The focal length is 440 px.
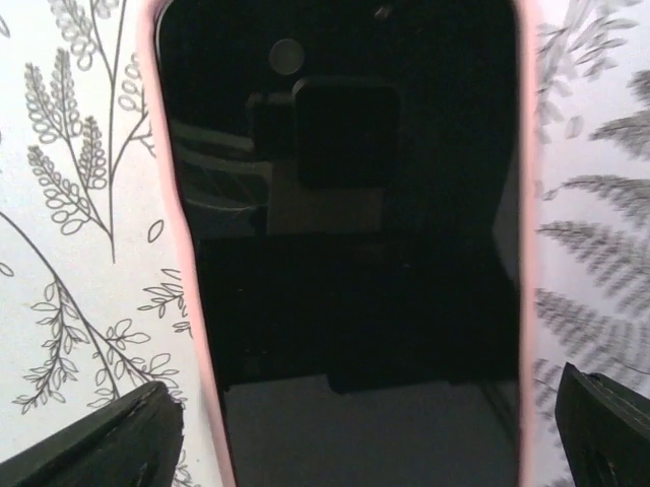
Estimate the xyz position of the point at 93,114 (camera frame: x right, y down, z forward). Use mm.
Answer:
(-48, -27, 96)

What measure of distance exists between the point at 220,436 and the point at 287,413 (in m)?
0.019

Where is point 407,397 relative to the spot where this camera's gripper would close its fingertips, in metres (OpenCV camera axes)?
(0.010, 0.005, 0.017)

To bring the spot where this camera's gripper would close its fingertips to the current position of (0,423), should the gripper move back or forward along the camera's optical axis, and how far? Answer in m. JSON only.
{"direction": "forward", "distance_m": 0.018}

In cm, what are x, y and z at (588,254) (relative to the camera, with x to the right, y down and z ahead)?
(6.7, 0.3, 10.4)

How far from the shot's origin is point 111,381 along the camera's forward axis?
110mm

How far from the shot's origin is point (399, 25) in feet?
0.297

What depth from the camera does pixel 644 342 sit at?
0.363 feet

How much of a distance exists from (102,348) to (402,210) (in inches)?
3.07

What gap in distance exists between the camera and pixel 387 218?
0.100 metres

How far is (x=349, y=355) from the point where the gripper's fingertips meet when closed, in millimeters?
16

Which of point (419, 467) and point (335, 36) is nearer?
point (335, 36)

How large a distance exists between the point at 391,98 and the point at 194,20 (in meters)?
0.043

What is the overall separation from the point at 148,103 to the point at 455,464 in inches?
4.67

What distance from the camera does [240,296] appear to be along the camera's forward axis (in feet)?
0.342

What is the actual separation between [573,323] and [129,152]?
0.115 metres

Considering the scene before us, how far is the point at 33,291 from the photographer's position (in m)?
0.104

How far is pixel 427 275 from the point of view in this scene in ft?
0.339

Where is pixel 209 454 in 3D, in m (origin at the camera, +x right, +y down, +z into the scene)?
(-0.030, 0.055, 0.115)

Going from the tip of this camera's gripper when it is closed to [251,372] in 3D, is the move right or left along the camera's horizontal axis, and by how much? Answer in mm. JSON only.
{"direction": "left", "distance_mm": 29}

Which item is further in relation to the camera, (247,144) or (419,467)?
(419,467)

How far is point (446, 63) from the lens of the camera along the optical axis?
92mm

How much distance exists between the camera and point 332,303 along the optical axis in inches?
4.12

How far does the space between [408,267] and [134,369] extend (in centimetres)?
7.1
